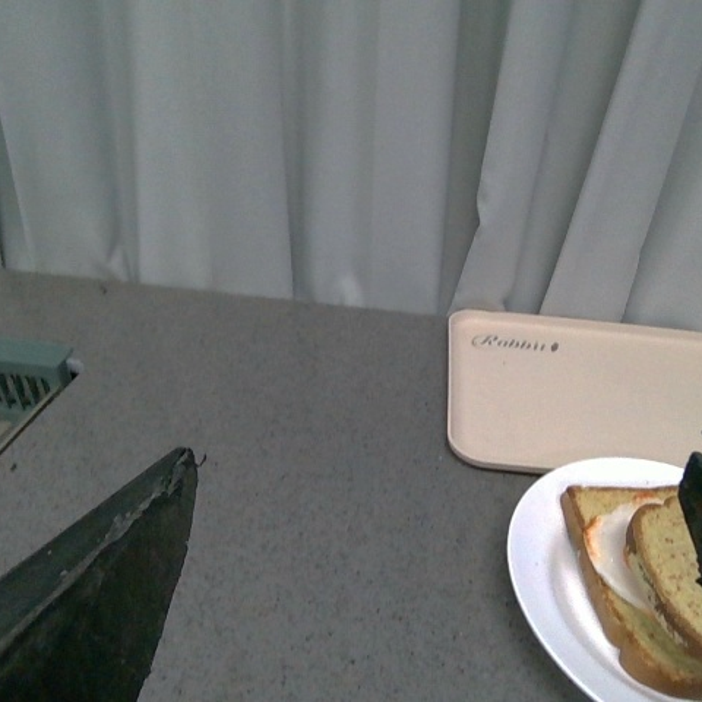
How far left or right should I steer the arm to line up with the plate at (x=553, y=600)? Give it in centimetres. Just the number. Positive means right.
10.2

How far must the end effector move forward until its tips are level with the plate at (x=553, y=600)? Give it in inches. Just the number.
6.6

